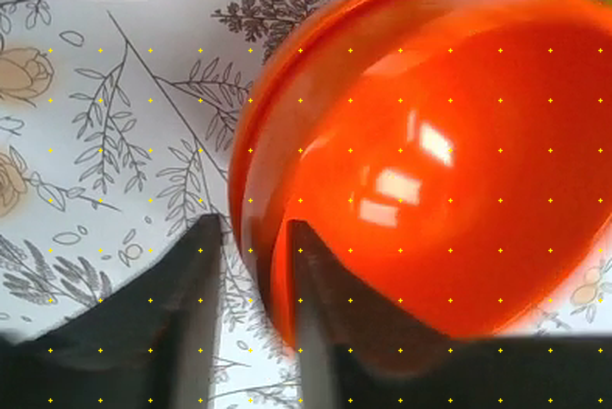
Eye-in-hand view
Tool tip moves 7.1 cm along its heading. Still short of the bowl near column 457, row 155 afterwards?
no
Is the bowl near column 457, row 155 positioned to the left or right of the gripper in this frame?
right
